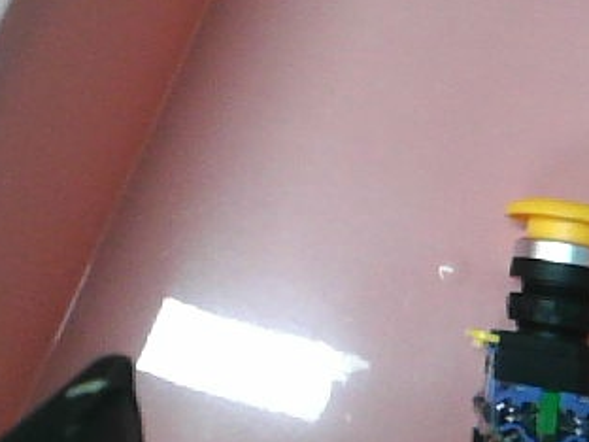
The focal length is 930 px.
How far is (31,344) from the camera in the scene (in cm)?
28.1

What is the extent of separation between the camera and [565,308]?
0.839 ft

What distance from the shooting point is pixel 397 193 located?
29.3 cm

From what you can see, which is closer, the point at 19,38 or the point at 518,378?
the point at 19,38

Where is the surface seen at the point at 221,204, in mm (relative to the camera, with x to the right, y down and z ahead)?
(-23, -5, 297)

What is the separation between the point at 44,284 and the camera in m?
0.28

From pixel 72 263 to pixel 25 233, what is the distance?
3.4 cm

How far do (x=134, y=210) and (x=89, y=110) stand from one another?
0.04 meters

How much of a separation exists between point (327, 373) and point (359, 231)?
0.04m

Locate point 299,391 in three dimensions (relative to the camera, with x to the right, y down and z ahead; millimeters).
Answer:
(2, 51, 284)

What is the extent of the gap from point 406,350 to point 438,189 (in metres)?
0.05

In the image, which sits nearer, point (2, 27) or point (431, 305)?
point (2, 27)

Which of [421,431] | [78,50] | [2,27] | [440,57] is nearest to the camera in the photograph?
[2,27]

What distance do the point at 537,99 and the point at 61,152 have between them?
5.79 inches

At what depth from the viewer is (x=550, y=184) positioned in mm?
290

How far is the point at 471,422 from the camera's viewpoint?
0.915 feet

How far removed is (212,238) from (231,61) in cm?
5.9

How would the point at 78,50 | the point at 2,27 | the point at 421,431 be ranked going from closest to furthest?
1. the point at 2,27
2. the point at 78,50
3. the point at 421,431

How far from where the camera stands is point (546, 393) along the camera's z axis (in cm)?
25.1

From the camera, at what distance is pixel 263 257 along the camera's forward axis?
11.53 inches

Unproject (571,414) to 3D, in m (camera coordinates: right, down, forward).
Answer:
(0.075, 0.053, 0.250)

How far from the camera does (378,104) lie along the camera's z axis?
30.0 cm

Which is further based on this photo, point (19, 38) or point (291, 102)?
point (291, 102)
